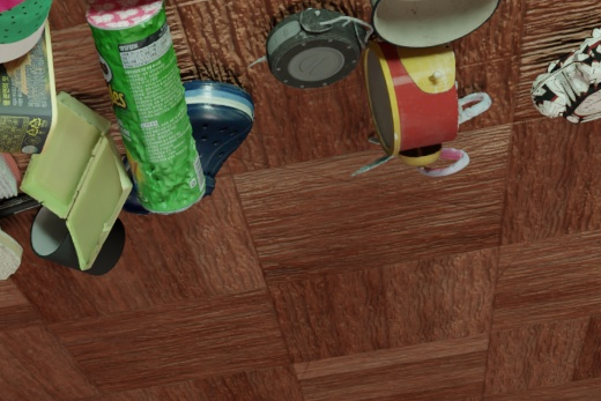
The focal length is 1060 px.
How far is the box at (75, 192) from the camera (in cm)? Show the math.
Edges: (60, 92), (87, 270)
Real size parallel to the image plane ~ 19.5 cm
Size in the image = sqrt((87 - 60)**2 + (270 - 92)**2) = 180 px
Distance = focal length * real size / size in the image = 1060 * 19.5 / 180 = 114.8 cm
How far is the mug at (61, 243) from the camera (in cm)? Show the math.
Edges: (30, 234), (124, 249)
Real size parallel to the image plane ~ 11.6 cm
Size in the image = sqrt((124 - 30)**2 + (249 - 234)**2) = 95 px
Distance = focal length * real size / size in the image = 1060 * 11.6 / 95 = 129.4 cm
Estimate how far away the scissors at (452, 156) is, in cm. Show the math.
Edges: (356, 175), (476, 92)
Real size parallel to the image plane ~ 16.0 cm
Size in the image = sqrt((476 - 356)**2 + (175 - 92)**2) = 146 px
Distance = focal length * real size / size in the image = 1060 * 16.0 / 146 = 116.2 cm
